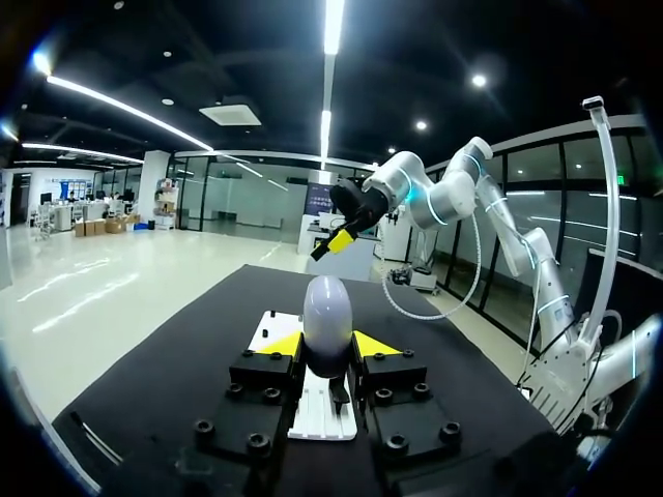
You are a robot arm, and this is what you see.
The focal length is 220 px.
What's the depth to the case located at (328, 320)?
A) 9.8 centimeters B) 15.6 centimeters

A) 9.8 centimeters

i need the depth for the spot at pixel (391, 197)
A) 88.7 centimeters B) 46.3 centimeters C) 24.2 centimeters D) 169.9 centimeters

B) 46.3 centimeters

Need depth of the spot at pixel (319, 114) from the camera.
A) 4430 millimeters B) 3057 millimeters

B) 3057 millimeters

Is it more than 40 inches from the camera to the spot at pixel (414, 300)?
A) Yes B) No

B) No

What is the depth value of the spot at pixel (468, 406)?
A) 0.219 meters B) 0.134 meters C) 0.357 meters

A) 0.219 meters

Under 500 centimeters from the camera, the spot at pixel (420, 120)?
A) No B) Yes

B) Yes

